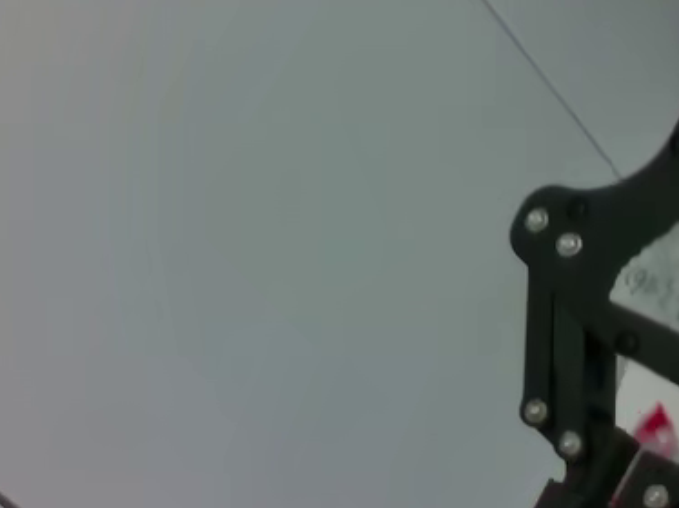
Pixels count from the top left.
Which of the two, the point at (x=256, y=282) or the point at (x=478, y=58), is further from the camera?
The point at (x=478, y=58)

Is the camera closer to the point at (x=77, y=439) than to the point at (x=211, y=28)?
Yes

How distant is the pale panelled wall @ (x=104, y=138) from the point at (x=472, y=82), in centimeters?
About 25.1 centimeters

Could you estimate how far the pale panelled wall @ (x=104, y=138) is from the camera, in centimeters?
About 45.5 centimeters

